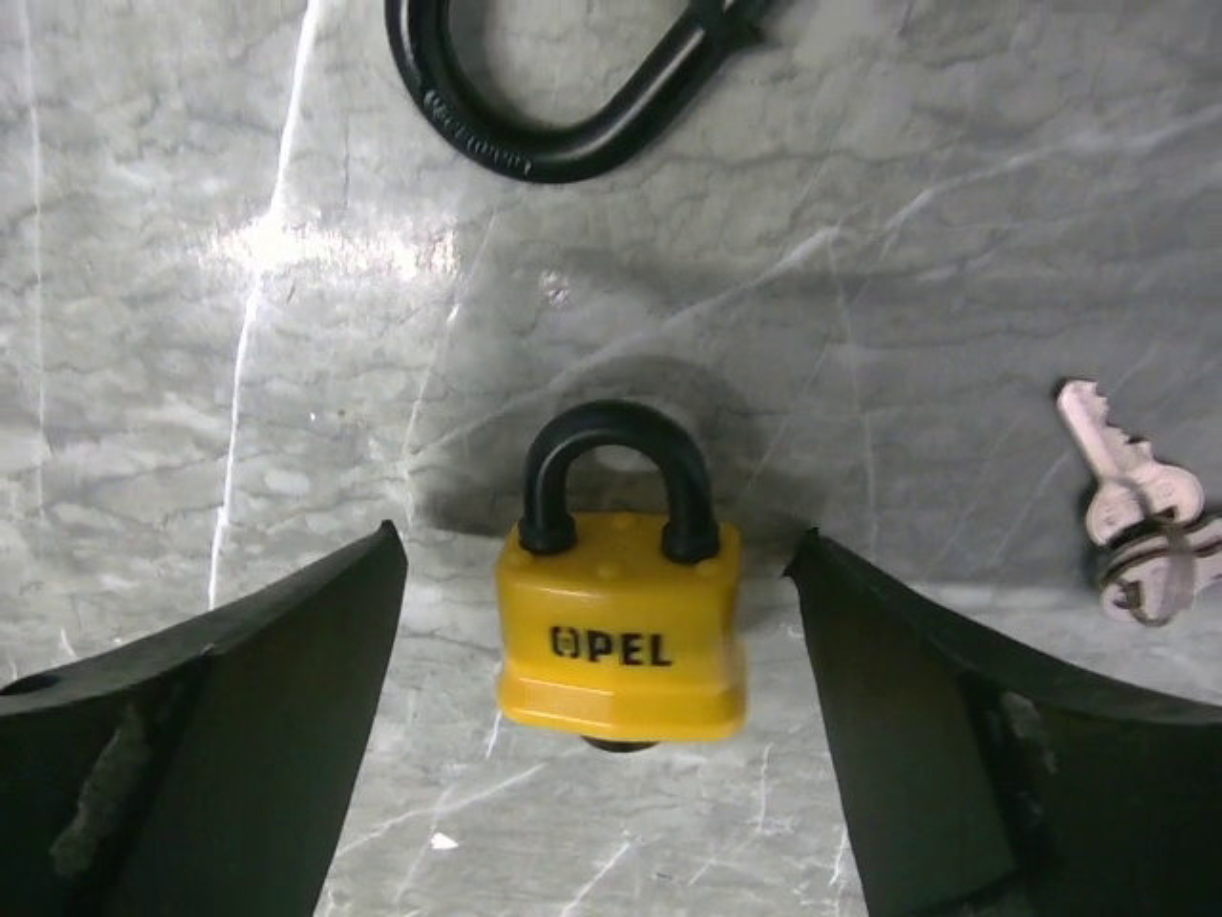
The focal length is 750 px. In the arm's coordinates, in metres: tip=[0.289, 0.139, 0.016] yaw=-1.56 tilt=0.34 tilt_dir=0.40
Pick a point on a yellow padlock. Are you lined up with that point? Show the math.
Yellow padlock: at (621, 640)
Where the gripper would land: (598, 547)
Offset right in the picture: about 0.008 m
Offset up in the picture: about -0.004 m
Picture right, in the arm's axes = (cos(yaw), sin(yaw)) = (cos(-1.56), sin(-1.56)) = (0.011, -1.000)
Picture up, in the arm's axes = (-sin(yaw), cos(yaw)) = (1.000, 0.011)
Move = offset right * picture right + offset up * picture up = 0.008 * (0.011, -1.000) + (-0.004) * (1.000, 0.011) = (-0.004, -0.008) m
Target = tip + move = (0.289, 0.139) + (-0.004, -0.008) = (0.285, 0.131) m
Length of the move = sqrt((-0.004)^2 + (-0.008)^2) = 0.009 m
Lined up (within 0.02 m)? 0.009 < 0.02, so yes
